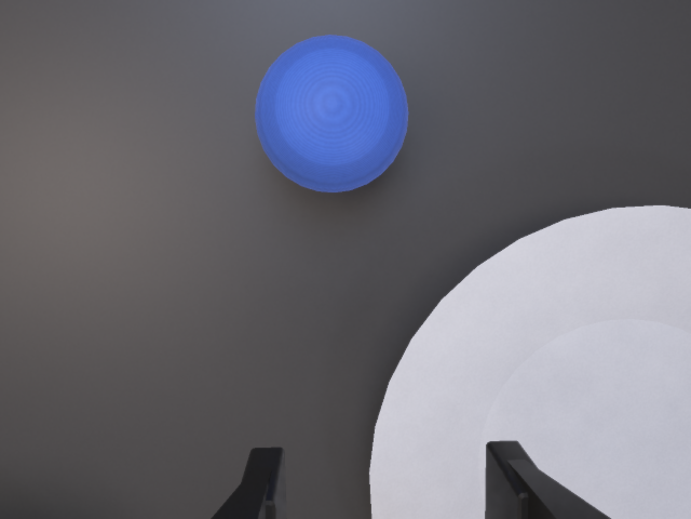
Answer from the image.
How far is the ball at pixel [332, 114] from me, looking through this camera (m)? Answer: Looking through the camera, the ball at pixel [332, 114] is about 0.144m away.
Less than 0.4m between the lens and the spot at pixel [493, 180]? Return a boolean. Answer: True
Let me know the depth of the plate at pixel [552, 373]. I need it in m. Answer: The camera is separated from the plate at pixel [552, 373] by 0.192m.
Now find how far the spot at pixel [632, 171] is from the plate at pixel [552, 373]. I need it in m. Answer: The spot at pixel [632, 171] lies at a distance from the plate at pixel [552, 373] of about 0.071m.
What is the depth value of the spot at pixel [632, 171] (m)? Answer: The image puts the spot at pixel [632, 171] at a depth of 0.191m.
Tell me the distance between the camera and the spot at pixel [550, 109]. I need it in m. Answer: The z-distance from the camera to the spot at pixel [550, 109] is 0.188m.
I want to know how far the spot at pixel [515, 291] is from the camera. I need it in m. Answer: In this image, the depth of the spot at pixel [515, 291] is roughly 0.180m.
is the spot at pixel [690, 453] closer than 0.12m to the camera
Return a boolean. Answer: False
